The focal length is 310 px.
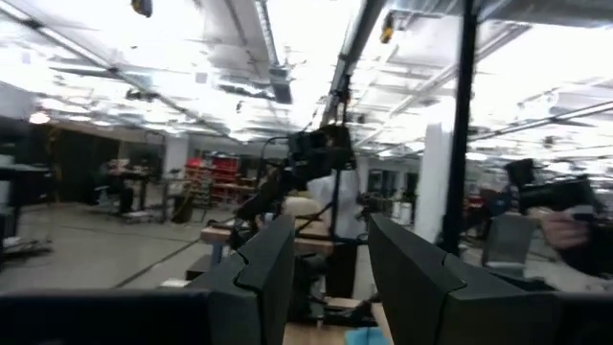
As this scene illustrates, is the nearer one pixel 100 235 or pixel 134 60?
pixel 100 235

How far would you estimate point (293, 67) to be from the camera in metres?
4.591

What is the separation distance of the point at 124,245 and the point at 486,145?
542.2 centimetres

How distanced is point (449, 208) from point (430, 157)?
4524mm

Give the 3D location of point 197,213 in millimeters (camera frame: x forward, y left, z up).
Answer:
(5939, 2124, -735)

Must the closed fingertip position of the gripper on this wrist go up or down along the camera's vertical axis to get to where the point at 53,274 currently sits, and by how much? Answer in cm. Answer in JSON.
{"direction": "down", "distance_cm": 88.1}

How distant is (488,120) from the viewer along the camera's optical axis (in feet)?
15.854

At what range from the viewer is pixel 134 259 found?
3486 millimetres

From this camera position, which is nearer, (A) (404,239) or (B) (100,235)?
(A) (404,239)

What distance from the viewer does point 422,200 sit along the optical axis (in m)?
4.972

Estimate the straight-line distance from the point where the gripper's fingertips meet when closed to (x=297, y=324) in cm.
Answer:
73.0

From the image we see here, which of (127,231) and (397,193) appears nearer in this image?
(127,231)

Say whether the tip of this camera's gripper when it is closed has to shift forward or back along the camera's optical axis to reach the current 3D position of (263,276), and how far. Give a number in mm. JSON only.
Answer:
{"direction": "back", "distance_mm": 46}

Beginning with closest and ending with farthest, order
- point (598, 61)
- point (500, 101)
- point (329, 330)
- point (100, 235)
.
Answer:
point (329, 330)
point (598, 61)
point (100, 235)
point (500, 101)

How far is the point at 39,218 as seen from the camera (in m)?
4.457

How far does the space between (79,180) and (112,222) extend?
90.6 centimetres

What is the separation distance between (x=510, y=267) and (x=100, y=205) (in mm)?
6025

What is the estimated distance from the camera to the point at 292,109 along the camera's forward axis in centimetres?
575.0

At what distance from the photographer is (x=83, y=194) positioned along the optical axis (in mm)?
5202

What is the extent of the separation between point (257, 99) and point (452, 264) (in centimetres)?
591.2

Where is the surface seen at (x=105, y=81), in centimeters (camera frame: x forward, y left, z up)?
(496.0, 327.4, 150.0)

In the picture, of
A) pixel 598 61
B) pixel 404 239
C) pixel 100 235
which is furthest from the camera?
pixel 100 235

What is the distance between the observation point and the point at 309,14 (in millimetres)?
3320

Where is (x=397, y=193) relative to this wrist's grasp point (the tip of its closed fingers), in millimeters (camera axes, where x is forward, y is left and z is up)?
(5255, -1536, -296)

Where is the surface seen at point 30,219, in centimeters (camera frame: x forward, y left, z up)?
(429.5, 389.9, -63.1)

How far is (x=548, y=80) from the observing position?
3987 millimetres

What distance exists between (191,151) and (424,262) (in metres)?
6.252
